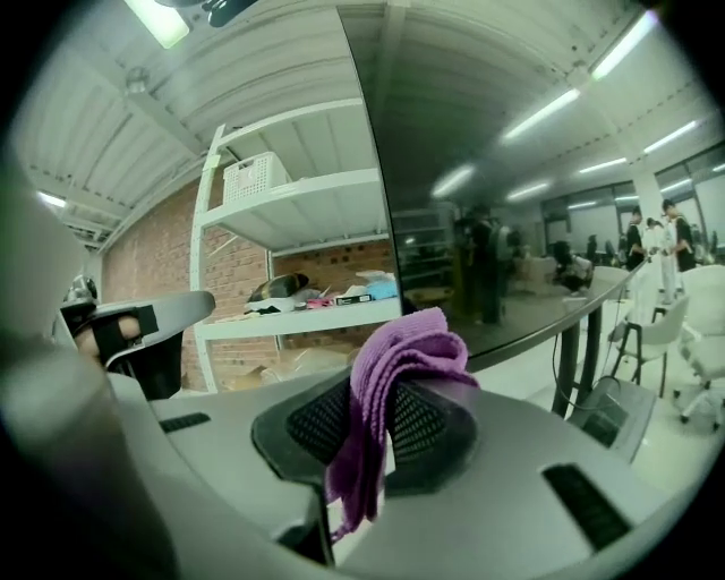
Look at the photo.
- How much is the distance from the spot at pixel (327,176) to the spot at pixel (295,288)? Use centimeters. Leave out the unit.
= 57.2
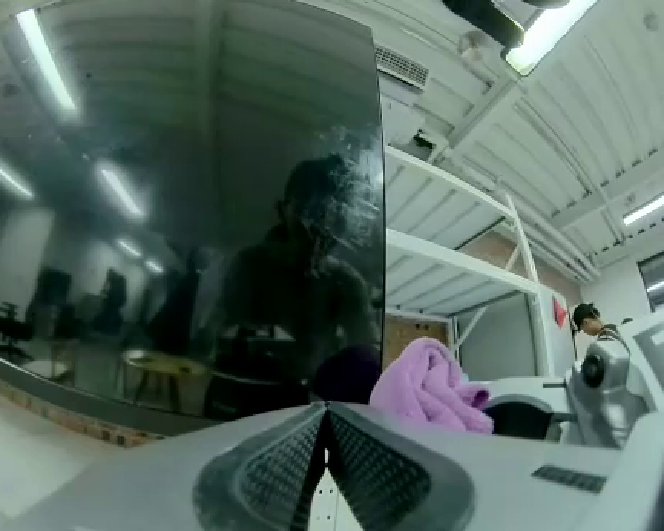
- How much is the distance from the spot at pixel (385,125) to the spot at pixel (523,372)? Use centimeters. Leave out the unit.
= 163.1
